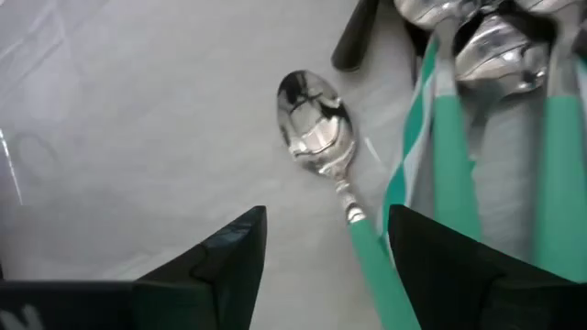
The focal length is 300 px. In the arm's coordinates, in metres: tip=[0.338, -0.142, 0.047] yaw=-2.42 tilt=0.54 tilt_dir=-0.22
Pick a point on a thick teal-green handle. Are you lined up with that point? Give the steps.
Thick teal-green handle: at (394, 302)
Spot straight below the gripper: (345, 212)
Gap right in the picture ≈ 0.024 m
Gap up in the picture ≈ -0.038 m
Picture right, in the arm's axes = (cos(yaw), sin(yaw)) = (cos(-2.42), sin(-2.42)) = (-0.751, -0.661)
Picture up, in the arm's axes = (-sin(yaw), cos(yaw)) = (0.661, -0.751)
Move = gap right * picture right + gap up * picture up = 0.024 * (-0.751, -0.661) + (-0.038) * (0.661, -0.751) = (-0.043, 0.013) m
Target = tip + move = (0.338, -0.142) + (-0.043, 0.013) = (0.295, -0.129) m
Distance to move = sqrt((-0.043)^2 + 0.013^2) = 0.045 m
Lined up (within 0.02 m)? 0.045 >= 0.02, so no
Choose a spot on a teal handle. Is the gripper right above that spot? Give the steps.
Teal handle: at (455, 197)
Spot straight below the gripper: (345, 212)
Gap right in the picture ≈ 0.048 m
Gap up in the picture ≈ 0.008 m
Picture right, in the arm's axes = (cos(yaw), sin(yaw)) = (cos(-2.42), sin(-2.42)) = (-0.751, -0.661)
Picture up, in the arm's axes = (-sin(yaw), cos(yaw)) = (0.661, -0.751)
Move = gap right * picture right + gap up * picture up = 0.048 * (-0.751, -0.661) + 0.008 * (0.661, -0.751) = (-0.031, -0.038) m
Target = tip + move = (0.338, -0.142) + (-0.031, -0.038) = (0.307, -0.180) m
Distance to move = sqrt((-0.031)^2 + (-0.038)^2) = 0.049 m
Lined up (within 0.02 m)? 0.049 >= 0.02, so no
